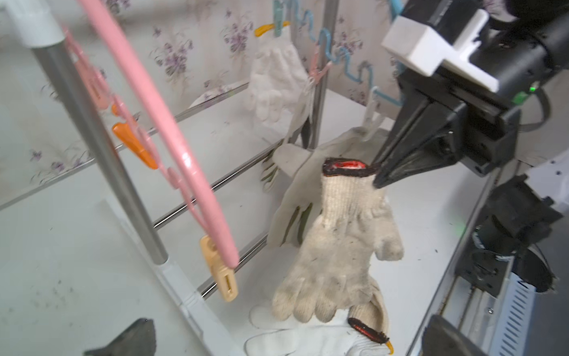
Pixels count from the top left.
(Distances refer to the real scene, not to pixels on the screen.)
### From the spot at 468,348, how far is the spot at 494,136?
0.189 m.

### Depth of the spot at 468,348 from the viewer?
0.075 m.

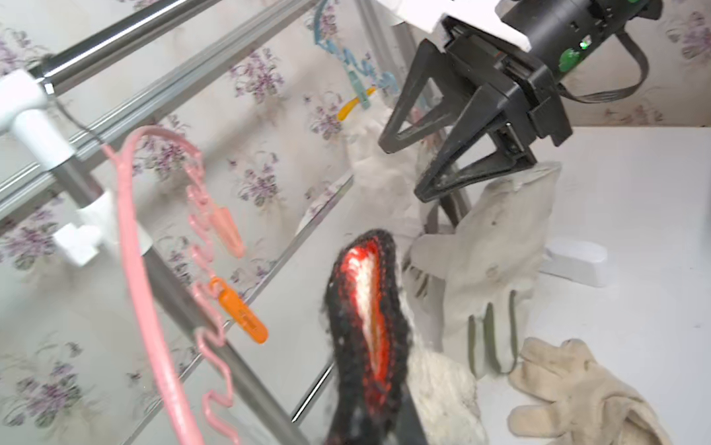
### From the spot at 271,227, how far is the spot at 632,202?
0.660 m.

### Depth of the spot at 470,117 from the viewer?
0.256 m.

